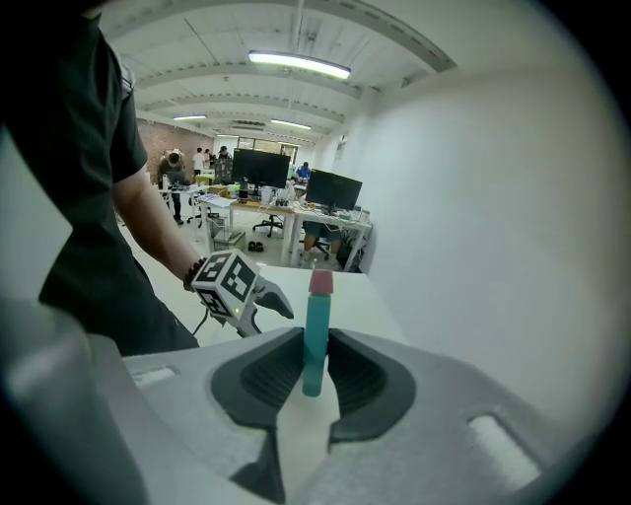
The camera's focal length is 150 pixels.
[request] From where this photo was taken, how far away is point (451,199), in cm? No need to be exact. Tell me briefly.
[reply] The depth of point (451,199) is 85 centimetres.
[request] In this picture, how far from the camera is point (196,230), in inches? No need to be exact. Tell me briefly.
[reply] In camera coordinates, point (196,230) has a depth of 84 inches.
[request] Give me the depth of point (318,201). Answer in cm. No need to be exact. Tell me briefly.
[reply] Point (318,201) has a depth from the camera of 167 centimetres.
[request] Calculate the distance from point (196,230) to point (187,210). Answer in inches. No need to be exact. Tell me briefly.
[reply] Straight-line distance, point (196,230) to point (187,210): 44 inches.
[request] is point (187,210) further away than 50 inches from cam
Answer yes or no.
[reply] Yes
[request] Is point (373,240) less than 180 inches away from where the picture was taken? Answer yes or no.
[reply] Yes
